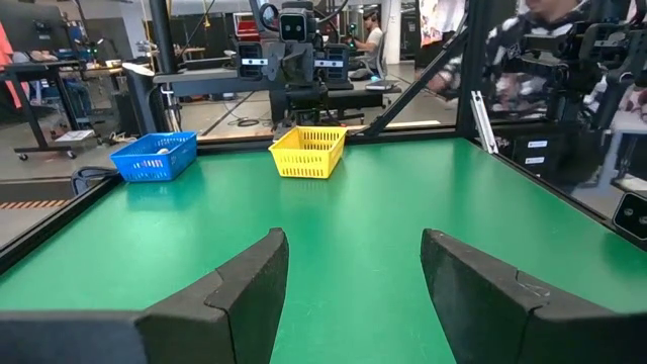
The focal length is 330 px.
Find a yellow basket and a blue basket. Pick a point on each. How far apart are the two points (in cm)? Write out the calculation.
Yellow basket: pixel (308, 153), depth ≈ 56.9 cm
Blue basket: pixel (155, 157), depth ≈ 58.0 cm
Gap across the image ≈ 27.4 cm
Depth gap = 58.0 − 56.9 = 1.1 cm
Total distance = √(gap across the image² + depth gap²) = √(27.4² + 1.1²) = 27.4 cm
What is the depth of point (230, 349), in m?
0.061
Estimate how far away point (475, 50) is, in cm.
68.7
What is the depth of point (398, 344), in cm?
26.4
